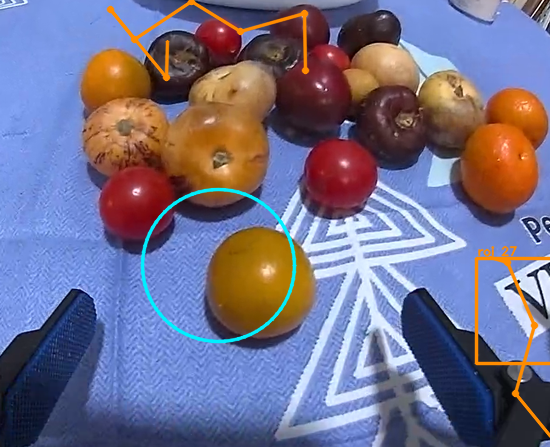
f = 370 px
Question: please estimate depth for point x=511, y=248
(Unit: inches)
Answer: 6.7 in

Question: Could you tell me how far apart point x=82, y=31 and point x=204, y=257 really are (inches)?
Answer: 8.6 in

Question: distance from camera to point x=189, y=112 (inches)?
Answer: 5.7 in

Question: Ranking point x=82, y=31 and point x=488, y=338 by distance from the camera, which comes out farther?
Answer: Point x=82, y=31

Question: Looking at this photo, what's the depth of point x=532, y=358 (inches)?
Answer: 5.2 in

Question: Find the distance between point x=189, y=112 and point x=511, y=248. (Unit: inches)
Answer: 6.9 in

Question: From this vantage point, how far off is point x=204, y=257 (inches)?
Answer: 5.9 in

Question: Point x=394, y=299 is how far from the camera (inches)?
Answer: 5.9 in

